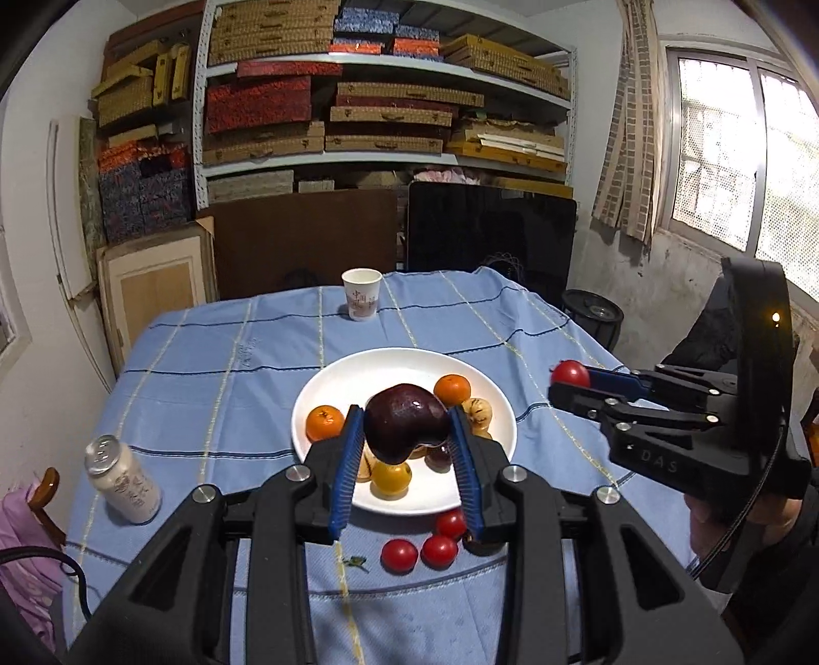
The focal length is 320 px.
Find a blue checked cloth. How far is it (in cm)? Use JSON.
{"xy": [215, 369], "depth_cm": 44.6}
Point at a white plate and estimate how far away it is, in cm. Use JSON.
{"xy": [338, 379], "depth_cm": 41.1}
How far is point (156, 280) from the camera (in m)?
1.043
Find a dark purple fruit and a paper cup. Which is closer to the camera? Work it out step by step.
Dark purple fruit: pixel (405, 427), depth ≈ 10.8 cm
Paper cup: pixel (361, 301), depth ≈ 57.0 cm
Comparison: 10.8 < 57.0
Closer: dark purple fruit
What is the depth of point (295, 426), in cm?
32.0
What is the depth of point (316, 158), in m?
1.146
